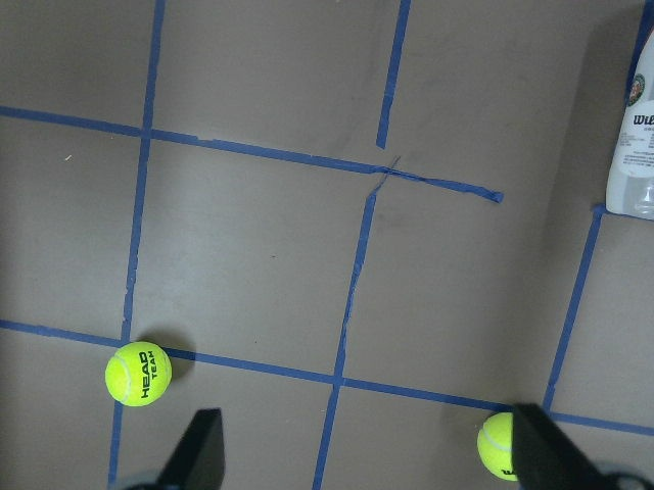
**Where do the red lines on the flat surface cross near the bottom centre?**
The lines on the surface are blue, not red, and two of them cross near the bottom centre.

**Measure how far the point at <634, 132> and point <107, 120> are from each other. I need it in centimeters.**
~52 centimetres

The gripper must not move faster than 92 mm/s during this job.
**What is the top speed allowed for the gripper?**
92 mm/s

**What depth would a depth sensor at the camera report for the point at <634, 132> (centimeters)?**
Depth: 44 centimetres.

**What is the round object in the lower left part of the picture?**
It is a tennis ball.

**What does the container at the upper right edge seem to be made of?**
It seems to be made of plastic.

